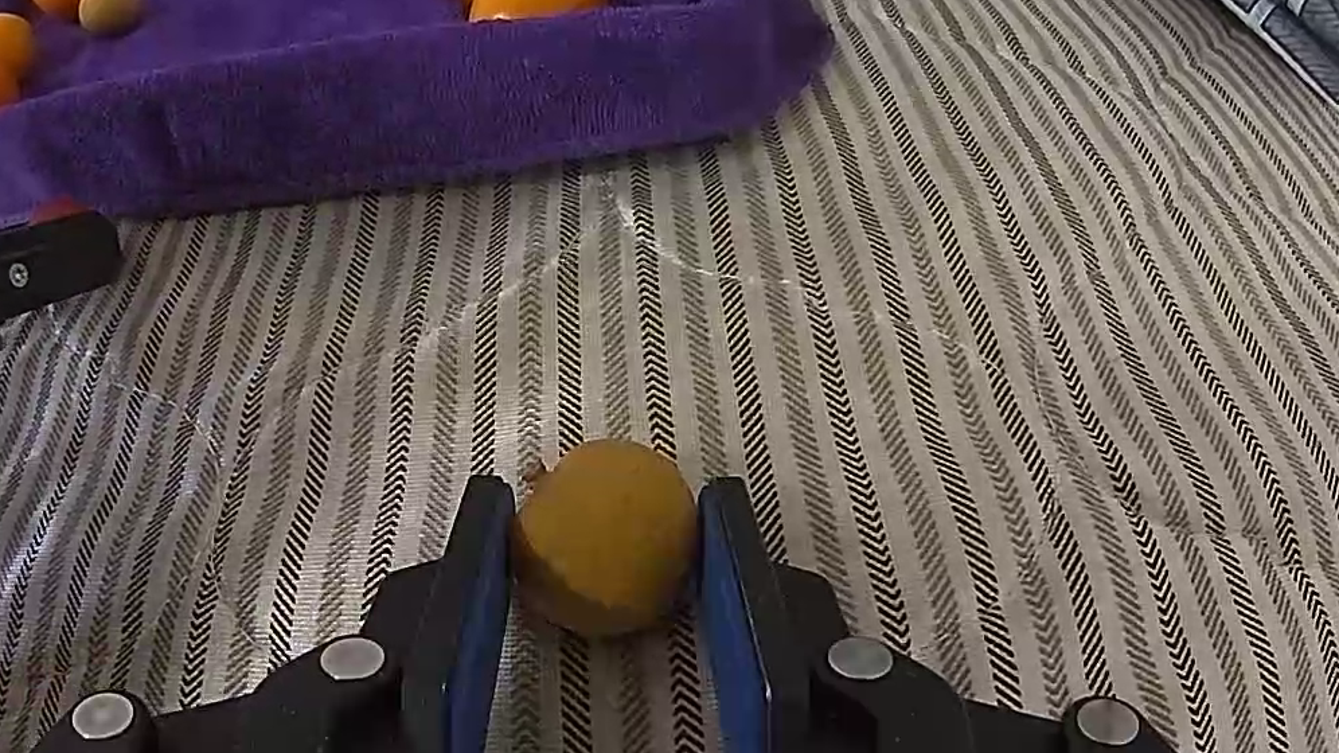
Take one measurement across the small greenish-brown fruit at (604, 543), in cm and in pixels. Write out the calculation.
Actual span ≈ 2.7 cm
Edge pixels: (575, 631), (637, 444)
Apparent span = sqrt((637 - 575)^2 + (631 - 444)^2) = 197 px
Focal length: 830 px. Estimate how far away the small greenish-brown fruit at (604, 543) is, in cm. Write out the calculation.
Depth = focal length * actual span / apparent span = 830 * 2.7 / 197 = 11.4 cm
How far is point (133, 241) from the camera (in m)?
0.193
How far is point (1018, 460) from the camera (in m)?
0.128
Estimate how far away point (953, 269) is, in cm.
15.7
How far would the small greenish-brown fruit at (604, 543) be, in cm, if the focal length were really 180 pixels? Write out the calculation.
Depth = focal length * actual span / apparent span = 180 * 2.7 / 197 = 2.5 cm
